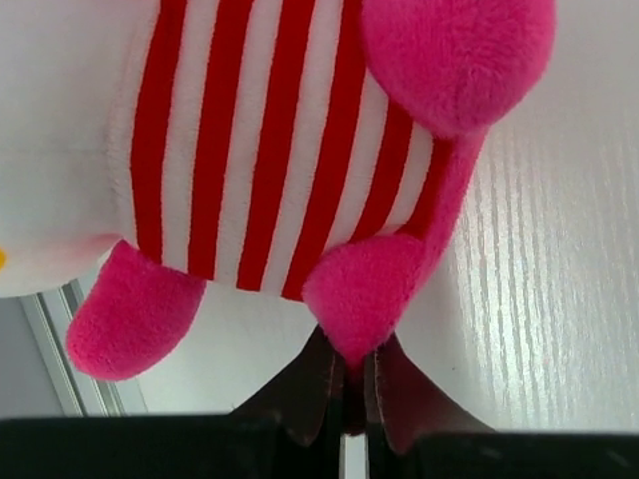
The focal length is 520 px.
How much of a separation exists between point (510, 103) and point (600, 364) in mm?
111

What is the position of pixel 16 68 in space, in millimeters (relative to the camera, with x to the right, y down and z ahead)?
(-53, -30, 94)

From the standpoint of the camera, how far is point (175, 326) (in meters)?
0.131

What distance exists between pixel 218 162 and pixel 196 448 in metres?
0.082

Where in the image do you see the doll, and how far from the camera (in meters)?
(252, 111), 0.105 meters

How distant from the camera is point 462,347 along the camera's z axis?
0.172 m

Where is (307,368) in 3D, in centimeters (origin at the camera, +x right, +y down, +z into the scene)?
(-0.2, 2.5, 9.9)

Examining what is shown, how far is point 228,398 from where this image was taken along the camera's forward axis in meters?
0.195

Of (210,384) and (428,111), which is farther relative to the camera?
(210,384)

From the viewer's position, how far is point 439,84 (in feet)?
0.313

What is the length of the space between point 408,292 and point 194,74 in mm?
63

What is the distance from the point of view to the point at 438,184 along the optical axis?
108mm

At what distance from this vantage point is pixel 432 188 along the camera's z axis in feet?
0.356

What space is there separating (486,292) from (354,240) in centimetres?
7.2

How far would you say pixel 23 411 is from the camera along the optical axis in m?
0.246

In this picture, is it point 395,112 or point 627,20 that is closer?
point 395,112

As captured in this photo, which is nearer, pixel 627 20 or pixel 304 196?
pixel 304 196

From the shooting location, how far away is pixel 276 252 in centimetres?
11.6
